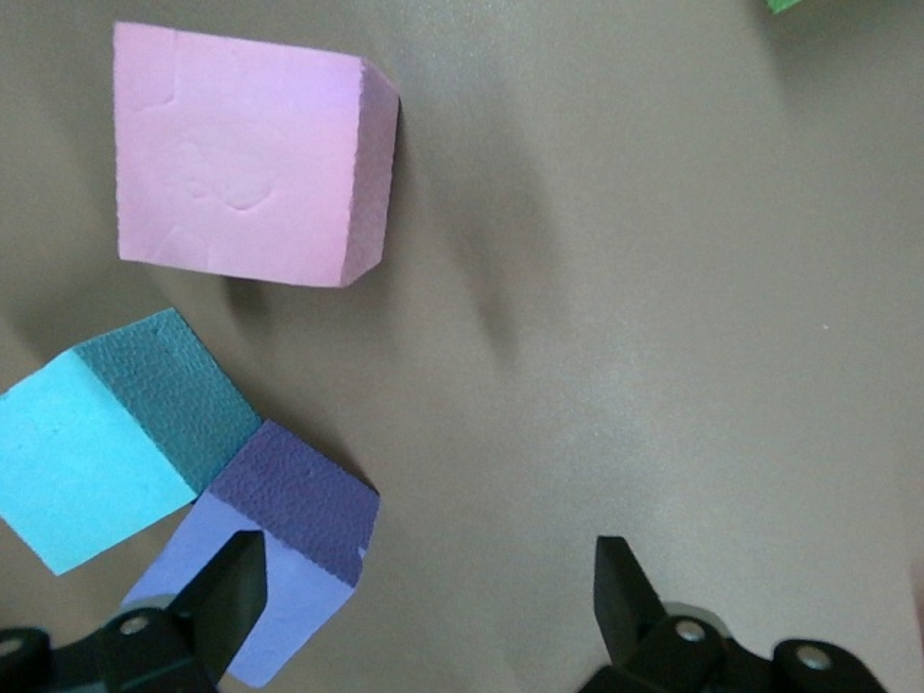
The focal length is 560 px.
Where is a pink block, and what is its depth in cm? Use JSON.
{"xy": [247, 160], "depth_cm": 14.7}
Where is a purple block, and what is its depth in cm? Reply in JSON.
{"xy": [276, 555], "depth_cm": 18.4}
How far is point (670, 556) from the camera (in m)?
0.249
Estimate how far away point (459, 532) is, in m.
0.248
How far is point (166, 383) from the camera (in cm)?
19.4
